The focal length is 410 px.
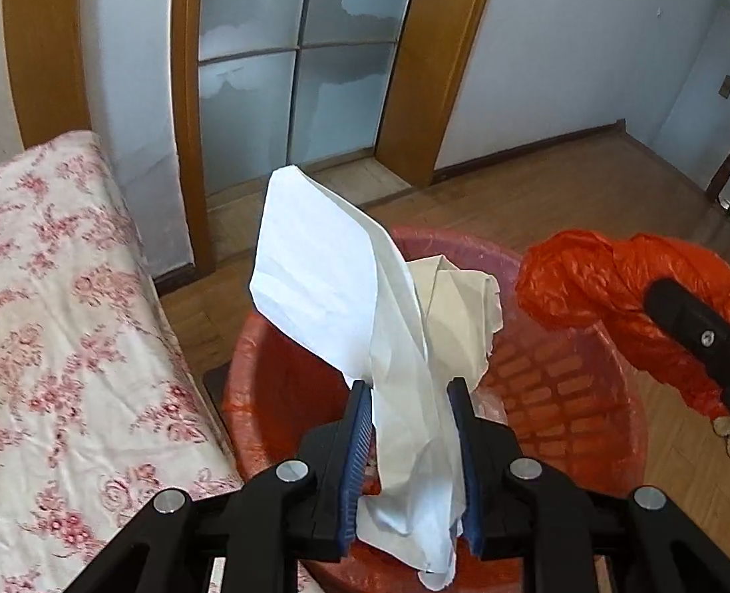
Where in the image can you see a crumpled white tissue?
(372, 309)

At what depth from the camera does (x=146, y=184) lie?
0.882 m

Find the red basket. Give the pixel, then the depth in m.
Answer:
[572, 389], 0.306 m

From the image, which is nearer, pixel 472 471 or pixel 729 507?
pixel 472 471

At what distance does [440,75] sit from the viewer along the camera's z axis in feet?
4.374

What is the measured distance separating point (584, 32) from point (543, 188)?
909 millimetres

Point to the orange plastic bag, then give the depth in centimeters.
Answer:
(605, 283), 15.0 centimeters

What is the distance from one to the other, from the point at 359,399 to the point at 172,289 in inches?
47.49

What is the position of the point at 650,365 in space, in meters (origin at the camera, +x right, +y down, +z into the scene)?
(0.120, 0.030, 0.142)

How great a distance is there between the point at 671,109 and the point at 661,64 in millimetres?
1233

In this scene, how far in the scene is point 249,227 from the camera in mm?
1386

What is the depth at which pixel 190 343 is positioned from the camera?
105.7 centimetres

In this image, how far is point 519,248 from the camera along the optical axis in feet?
5.057

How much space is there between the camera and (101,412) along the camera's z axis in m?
0.183

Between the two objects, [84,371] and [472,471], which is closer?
[472,471]

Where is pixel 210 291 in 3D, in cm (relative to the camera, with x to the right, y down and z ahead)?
(-47.0, -1.3, 118.6)

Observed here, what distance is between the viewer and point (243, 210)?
4.721 ft

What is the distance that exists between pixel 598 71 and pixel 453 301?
8.879 feet

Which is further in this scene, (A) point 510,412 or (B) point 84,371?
(A) point 510,412

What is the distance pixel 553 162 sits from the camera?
2.155m

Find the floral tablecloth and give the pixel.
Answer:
[46, 323]
